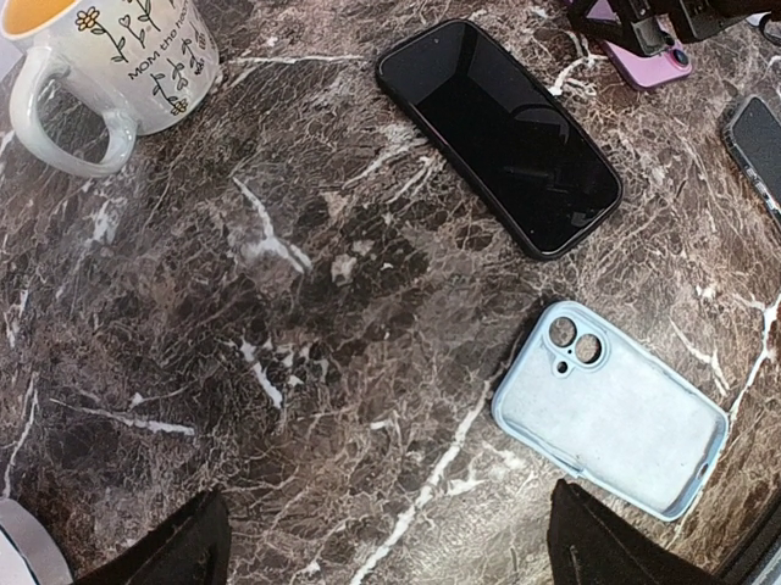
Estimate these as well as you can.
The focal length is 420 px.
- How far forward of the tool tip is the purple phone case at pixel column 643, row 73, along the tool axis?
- 19.4cm ahead.
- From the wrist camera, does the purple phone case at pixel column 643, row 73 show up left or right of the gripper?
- I'm going with right.
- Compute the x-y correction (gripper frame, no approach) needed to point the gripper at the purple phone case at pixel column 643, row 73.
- Shift 17.2cm to the right and 13.5cm up.
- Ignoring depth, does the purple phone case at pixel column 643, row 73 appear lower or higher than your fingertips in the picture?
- In the picture, the purple phone case at pixel column 643, row 73 appears higher than the fingertips.
